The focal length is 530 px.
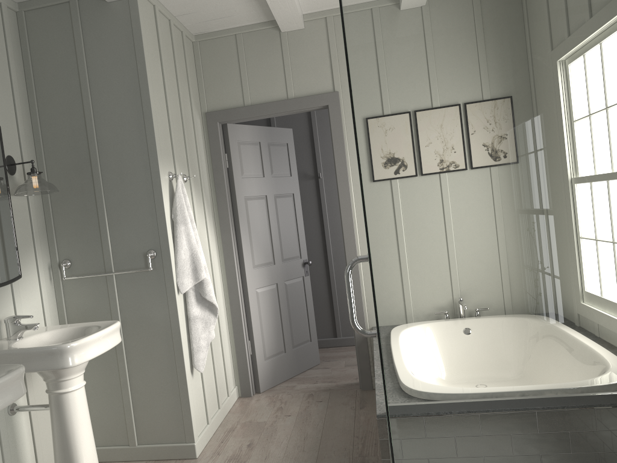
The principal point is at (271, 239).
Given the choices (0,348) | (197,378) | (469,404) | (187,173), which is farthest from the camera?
(187,173)

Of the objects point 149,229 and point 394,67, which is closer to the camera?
point 394,67

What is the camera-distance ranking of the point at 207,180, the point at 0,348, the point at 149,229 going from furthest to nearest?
1. the point at 207,180
2. the point at 149,229
3. the point at 0,348

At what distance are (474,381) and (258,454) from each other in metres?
2.31

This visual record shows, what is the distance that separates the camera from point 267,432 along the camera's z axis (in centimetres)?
338

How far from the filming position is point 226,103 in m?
4.01

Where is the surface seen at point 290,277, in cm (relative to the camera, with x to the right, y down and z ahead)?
(16, 31, 451)

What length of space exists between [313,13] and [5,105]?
218cm

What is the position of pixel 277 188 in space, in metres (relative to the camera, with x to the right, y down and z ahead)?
(0.05, -0.43, 4.46)

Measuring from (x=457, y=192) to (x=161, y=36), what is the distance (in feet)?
9.16

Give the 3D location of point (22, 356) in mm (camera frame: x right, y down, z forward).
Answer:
(-1116, 523, 2389)

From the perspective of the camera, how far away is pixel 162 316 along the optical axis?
3.12 m

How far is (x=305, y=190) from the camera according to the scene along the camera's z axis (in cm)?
526

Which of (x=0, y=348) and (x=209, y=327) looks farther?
(x=209, y=327)

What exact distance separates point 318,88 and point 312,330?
2064 millimetres

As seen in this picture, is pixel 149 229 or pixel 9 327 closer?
pixel 9 327

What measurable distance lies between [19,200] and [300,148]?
2.91 m

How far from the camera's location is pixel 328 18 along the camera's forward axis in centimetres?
383

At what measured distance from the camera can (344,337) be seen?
5265 mm

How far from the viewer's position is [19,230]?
9.69ft

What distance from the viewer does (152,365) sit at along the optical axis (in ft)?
10.3

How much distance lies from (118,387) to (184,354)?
1.54 ft

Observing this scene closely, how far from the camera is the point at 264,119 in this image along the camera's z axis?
5285 millimetres
